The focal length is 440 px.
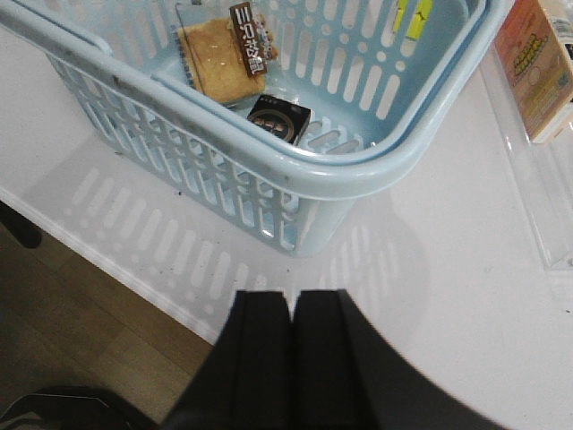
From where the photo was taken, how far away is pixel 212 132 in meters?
0.225

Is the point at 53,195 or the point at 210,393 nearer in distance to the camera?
the point at 210,393

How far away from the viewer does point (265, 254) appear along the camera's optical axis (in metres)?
0.391

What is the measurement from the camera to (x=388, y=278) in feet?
1.275

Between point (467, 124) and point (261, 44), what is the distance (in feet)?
0.789

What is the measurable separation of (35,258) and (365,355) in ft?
4.392

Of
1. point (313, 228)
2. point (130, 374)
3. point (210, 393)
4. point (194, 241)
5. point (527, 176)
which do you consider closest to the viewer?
point (210, 393)

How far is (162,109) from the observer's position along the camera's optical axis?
0.234m

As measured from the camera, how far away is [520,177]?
17.72 inches

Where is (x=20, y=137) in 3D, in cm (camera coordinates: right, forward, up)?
(-25.9, 43.7, 6.6)

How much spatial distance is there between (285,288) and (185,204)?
12.1 centimetres

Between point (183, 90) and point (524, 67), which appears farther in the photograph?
point (524, 67)

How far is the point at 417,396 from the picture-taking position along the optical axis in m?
0.072

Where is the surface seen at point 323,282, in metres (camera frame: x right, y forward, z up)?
(0.035, 0.382, -0.068)

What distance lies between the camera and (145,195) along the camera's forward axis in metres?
0.413

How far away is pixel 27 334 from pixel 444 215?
1109 millimetres

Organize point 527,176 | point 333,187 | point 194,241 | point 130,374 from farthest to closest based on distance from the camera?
point 130,374
point 527,176
point 194,241
point 333,187

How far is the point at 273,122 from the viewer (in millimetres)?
423

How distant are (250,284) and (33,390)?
37.88 inches

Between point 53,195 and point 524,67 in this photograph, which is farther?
point 524,67

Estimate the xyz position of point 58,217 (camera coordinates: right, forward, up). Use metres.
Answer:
(-0.201, 0.398, -0.011)

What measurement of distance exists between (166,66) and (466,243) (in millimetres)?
358

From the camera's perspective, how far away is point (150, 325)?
114.9cm
